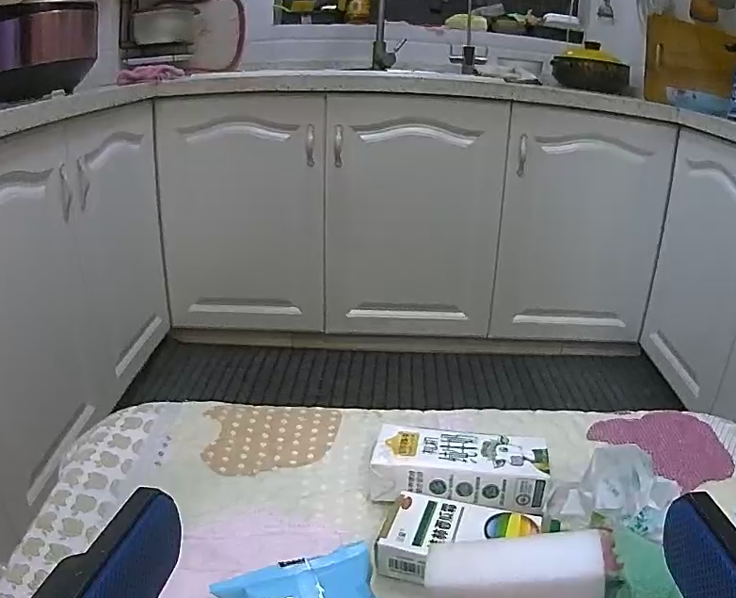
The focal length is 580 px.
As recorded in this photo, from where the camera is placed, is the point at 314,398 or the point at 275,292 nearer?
the point at 314,398

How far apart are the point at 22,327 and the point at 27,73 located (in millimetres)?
547

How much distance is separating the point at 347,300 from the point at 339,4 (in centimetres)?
102.5

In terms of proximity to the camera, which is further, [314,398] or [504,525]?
[314,398]

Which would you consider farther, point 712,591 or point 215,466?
point 215,466

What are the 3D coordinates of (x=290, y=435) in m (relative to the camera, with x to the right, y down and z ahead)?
(-0.062, 0.107, 0.448)

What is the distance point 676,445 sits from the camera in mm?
429

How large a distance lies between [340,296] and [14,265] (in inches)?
35.69

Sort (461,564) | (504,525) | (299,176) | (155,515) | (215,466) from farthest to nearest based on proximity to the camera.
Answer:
(299,176), (215,466), (504,525), (461,564), (155,515)

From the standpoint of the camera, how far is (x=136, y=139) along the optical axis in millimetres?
1320

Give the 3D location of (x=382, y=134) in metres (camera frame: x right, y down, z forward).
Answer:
(0.031, -0.408, 1.401)

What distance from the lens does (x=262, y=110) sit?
1.388 meters

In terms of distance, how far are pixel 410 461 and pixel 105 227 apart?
1.062 metres

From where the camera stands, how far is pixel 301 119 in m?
1.395

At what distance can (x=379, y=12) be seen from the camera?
67.16 inches

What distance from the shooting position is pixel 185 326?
1.631m

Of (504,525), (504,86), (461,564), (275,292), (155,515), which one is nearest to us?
(155,515)

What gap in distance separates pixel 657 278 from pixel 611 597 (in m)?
1.441

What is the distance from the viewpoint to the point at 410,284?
1561 mm

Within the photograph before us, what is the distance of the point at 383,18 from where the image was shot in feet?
5.971

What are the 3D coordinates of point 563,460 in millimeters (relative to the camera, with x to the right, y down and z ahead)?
(150, 124, 419)

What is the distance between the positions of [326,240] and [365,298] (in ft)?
0.635

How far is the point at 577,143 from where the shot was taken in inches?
54.49
